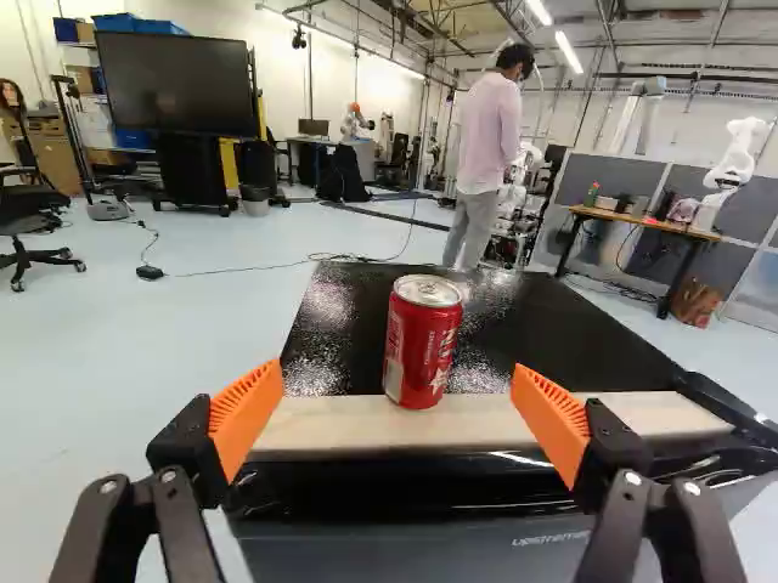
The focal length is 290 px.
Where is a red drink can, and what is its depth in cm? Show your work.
Location: (421, 345)
Edges: (386, 338), (455, 345)
Span in pixels = √((455 − 386)² + (345 − 338)²) = 69 px
Actual span ≈ 5.7 cm
Distance = focal length × actual span ÷ span in pixels = 290 × 5.7 ÷ 69 = 24.0 cm
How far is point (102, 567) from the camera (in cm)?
7.6
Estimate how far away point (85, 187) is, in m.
3.165
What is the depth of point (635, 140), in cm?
319.9
